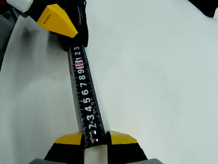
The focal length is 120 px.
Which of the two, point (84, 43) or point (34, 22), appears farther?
point (34, 22)

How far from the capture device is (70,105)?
0.139 m

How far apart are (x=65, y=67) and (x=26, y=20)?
0.609 feet

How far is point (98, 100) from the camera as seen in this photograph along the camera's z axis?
144mm

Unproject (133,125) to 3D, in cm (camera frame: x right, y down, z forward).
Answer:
(2.9, 5.0, 13.5)

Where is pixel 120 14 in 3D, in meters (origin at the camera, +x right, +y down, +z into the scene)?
(0.027, -0.138, 0.221)

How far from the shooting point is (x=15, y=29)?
0.197 metres

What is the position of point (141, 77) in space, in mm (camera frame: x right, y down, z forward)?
(45, -6, 162)

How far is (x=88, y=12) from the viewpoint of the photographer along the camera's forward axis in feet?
0.719

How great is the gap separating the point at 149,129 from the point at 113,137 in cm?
5.7

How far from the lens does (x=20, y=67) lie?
0.513ft

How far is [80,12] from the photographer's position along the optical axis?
13.0cm

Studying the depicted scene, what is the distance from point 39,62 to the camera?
0.531 ft

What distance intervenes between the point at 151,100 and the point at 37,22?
169mm

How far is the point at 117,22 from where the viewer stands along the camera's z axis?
0.210 meters

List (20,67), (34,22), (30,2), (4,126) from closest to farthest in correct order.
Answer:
(30,2) → (4,126) → (20,67) → (34,22)

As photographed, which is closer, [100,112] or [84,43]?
[100,112]

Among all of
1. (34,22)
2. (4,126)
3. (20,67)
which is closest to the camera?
(4,126)

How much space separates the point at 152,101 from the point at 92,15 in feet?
0.631

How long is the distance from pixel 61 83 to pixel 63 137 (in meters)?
0.081

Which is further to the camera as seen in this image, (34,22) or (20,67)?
(34,22)

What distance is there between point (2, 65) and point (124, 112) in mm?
222

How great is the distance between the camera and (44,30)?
193 millimetres
